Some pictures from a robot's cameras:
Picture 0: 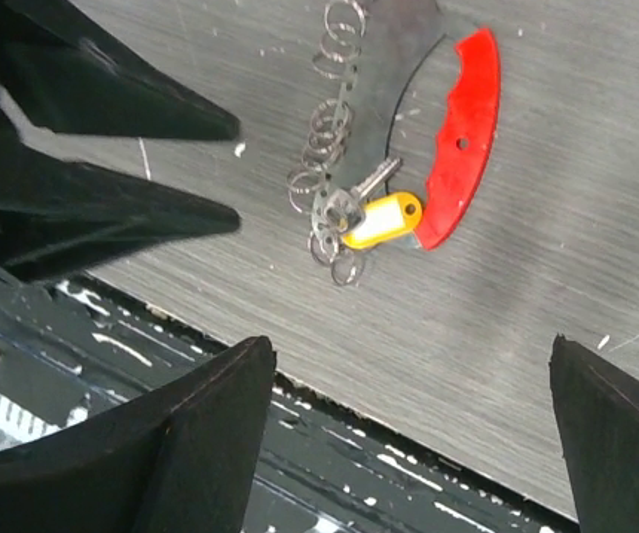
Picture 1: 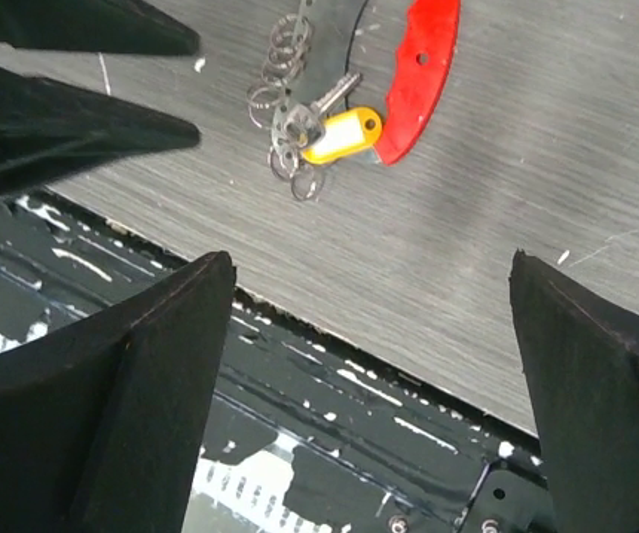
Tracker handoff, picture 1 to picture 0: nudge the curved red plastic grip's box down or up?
Down
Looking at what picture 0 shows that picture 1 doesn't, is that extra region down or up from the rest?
Up
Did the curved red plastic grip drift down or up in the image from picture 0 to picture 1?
Up
